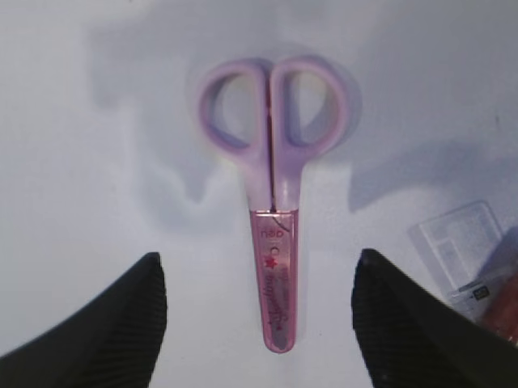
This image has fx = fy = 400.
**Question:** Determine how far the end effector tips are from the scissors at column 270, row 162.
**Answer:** 4.0 centimeters

